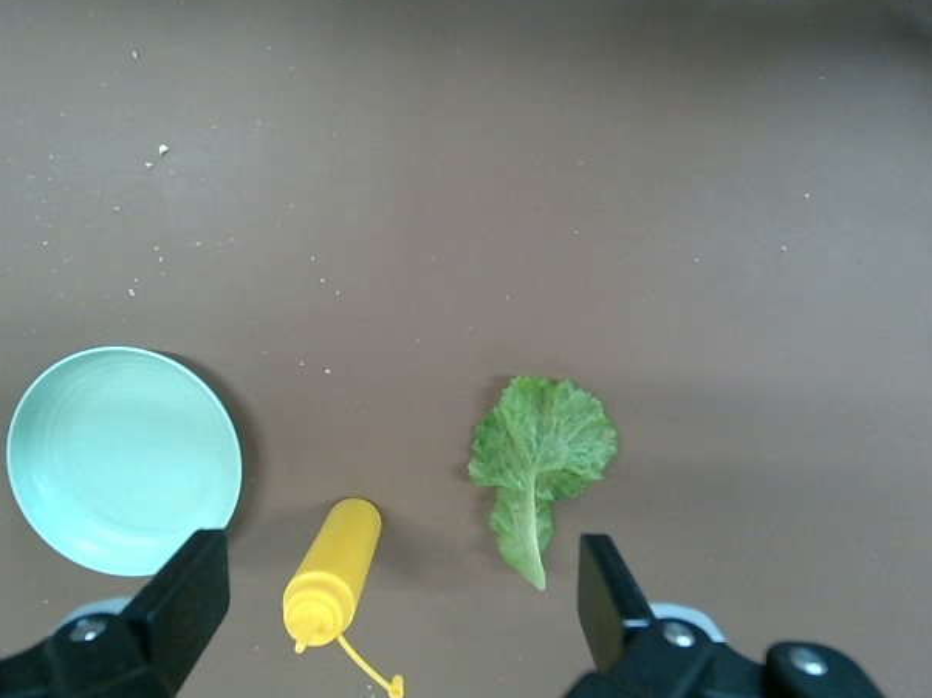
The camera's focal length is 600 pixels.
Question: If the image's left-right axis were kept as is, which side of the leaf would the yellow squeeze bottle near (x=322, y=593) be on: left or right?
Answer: left

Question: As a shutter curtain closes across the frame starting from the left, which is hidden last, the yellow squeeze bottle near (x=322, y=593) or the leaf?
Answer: the leaf

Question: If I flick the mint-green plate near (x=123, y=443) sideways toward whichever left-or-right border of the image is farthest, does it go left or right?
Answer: right

